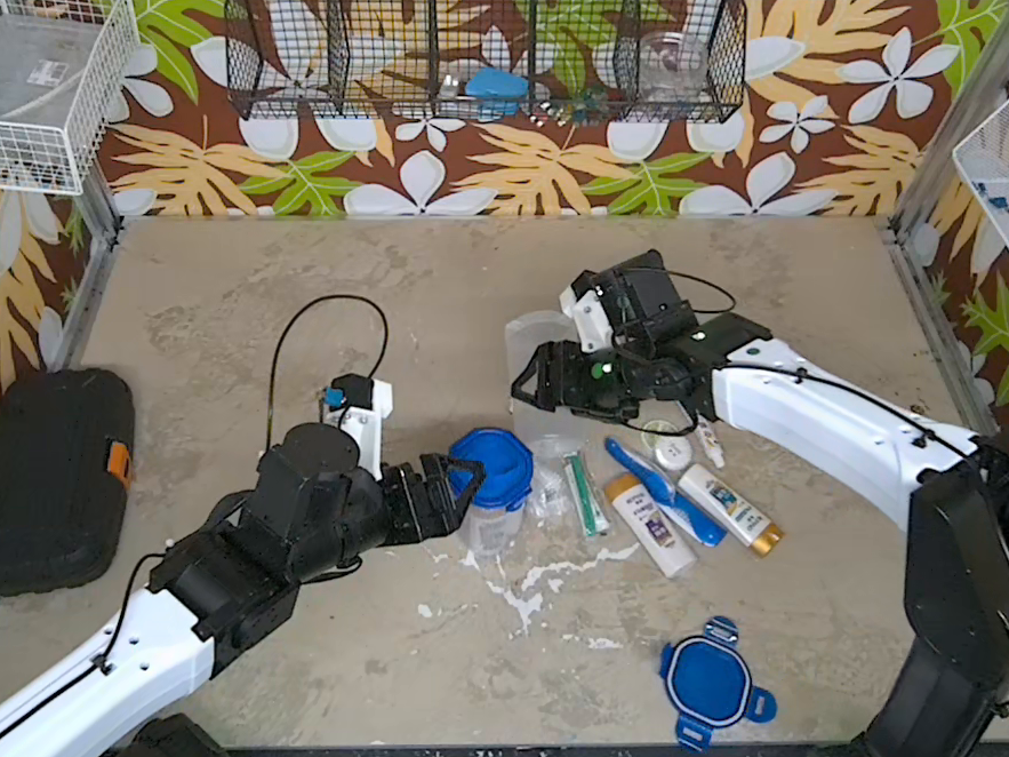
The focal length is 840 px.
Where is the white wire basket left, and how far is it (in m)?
(13, 78), 0.868 m
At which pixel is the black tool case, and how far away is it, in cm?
(50, 480), 90.2 cm
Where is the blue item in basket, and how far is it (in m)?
(495, 90), 0.961 m
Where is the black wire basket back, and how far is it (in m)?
(435, 28), 0.988 m
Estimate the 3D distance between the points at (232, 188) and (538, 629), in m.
0.756
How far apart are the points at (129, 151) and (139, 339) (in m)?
0.278
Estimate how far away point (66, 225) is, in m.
1.178
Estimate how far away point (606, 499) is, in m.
0.944
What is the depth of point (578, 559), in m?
0.914
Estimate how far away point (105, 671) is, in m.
0.499
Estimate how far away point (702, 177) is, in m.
1.209
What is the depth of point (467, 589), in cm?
89.8
